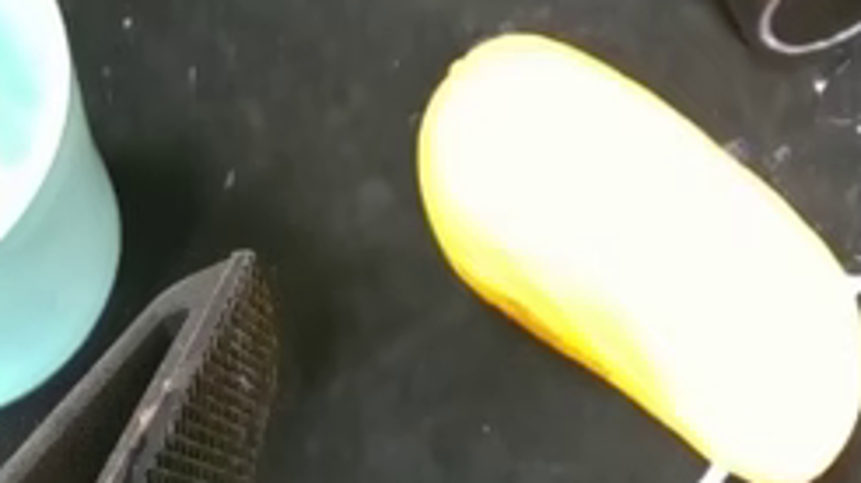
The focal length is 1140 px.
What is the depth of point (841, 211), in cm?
30.4
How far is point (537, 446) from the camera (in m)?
0.27
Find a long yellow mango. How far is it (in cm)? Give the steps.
Location: (607, 225)
Edges: (431, 98), (859, 403)
Apparent size = sqrt((859 - 431)^2 + (403 - 98)^2) = 526 px
Physical size: about 11.5 cm
Depth = focal length * physical size / apparent size = 1140 * 11.5 / 526 = 24.9 cm
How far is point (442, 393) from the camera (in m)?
0.26
